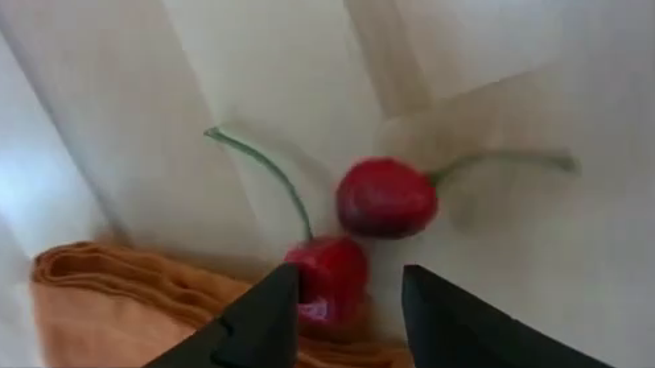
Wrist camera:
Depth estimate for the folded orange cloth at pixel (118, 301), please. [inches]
Approximately 4.7 in.
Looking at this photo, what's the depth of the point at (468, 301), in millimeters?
Its depth is about 82 mm.
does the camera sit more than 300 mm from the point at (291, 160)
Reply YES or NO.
NO.
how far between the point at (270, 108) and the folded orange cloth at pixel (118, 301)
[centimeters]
Approximately 7.1 cm.
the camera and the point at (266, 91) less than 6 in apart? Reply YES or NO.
YES.
